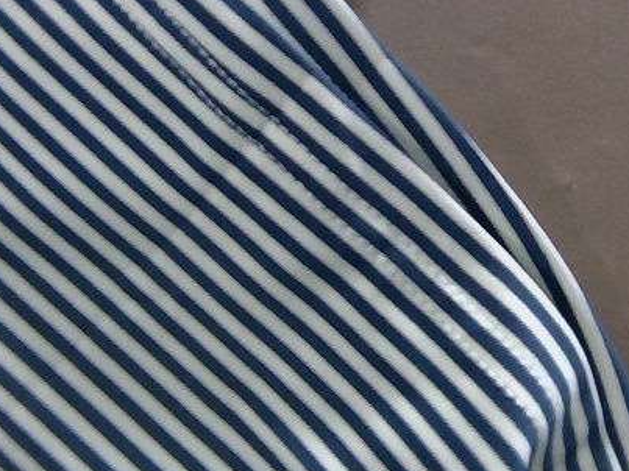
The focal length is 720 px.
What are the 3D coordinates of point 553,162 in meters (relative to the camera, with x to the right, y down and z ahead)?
(0.053, -0.016, 0.159)

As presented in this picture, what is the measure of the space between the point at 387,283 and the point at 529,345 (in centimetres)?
3.1

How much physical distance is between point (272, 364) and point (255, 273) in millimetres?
19

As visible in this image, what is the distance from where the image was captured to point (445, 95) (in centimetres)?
16.1

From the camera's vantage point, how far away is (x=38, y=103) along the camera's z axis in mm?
156

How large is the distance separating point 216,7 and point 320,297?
0.213 feet

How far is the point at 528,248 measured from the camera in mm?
150

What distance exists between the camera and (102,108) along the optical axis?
154 mm

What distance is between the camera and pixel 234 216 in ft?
0.501

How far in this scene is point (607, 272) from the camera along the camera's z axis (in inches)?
6.16

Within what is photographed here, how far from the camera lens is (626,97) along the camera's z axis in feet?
0.520

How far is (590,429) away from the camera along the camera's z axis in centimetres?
14.7

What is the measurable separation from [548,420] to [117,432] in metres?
0.088

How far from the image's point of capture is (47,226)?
15.6 centimetres

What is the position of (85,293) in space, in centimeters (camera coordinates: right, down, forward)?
(-4.9, 1.2, 15.6)

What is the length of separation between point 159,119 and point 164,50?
1.5cm

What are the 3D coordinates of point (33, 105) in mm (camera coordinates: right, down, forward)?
(-61, -28, 156)

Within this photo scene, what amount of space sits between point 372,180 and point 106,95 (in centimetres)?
6.0
